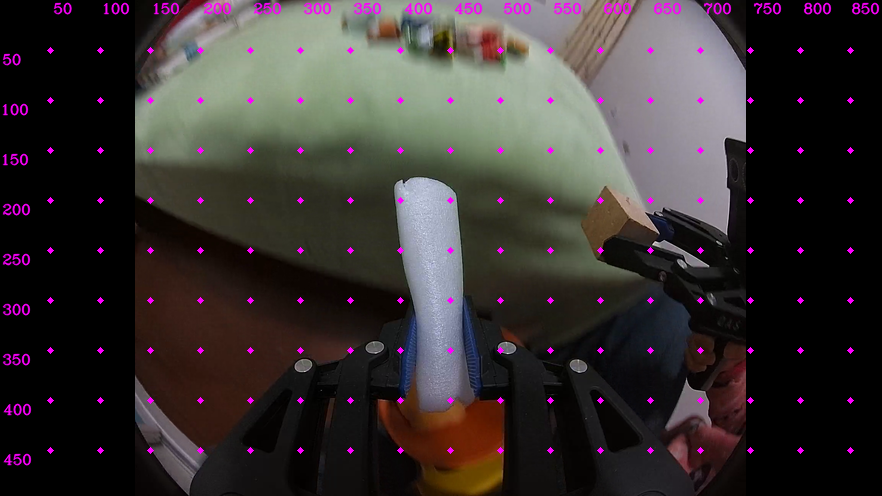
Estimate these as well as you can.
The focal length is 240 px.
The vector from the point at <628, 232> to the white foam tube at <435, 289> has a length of 0.11m.
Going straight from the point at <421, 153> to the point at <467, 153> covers 0.03m.
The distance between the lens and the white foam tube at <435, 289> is 0.11m.
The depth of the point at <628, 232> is 0.10m.
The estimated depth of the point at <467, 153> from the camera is 0.16m.
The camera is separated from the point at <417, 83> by 0.18m.
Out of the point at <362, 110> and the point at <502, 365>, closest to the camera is the point at <502, 365>.
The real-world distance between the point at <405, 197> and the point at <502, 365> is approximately 0.09m.
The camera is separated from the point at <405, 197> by 0.12m.
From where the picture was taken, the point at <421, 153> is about 0.16m away.
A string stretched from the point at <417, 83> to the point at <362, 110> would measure 0.07m.
